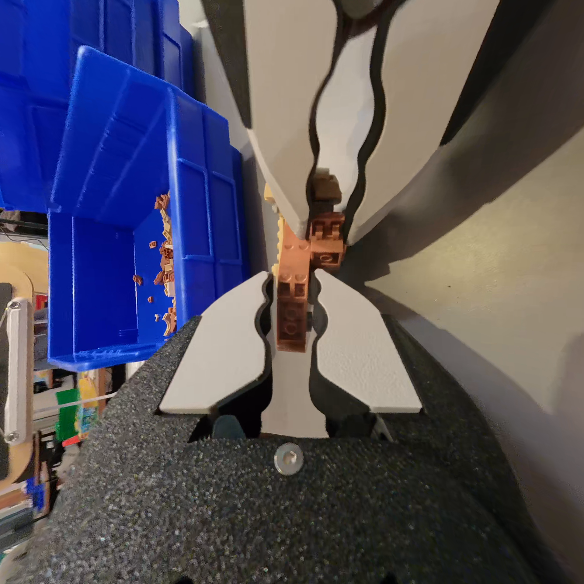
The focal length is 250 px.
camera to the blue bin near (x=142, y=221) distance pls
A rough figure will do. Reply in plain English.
The camera is 38 cm from the blue bin near (x=142, y=221).
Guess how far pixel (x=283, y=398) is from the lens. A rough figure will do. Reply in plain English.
I'd say 21 cm.
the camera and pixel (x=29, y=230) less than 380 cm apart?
Yep.
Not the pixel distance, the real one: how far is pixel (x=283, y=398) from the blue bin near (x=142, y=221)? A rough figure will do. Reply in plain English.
Somewhere around 34 cm.
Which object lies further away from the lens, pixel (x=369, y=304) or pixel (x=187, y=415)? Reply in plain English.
It would be pixel (x=369, y=304).
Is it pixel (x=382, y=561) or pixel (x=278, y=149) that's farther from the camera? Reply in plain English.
The more distant is pixel (x=278, y=149).
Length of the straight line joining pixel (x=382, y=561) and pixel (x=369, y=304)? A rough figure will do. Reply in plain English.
7 cm
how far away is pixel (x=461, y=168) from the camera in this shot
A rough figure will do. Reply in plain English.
I'd estimate 13 cm.
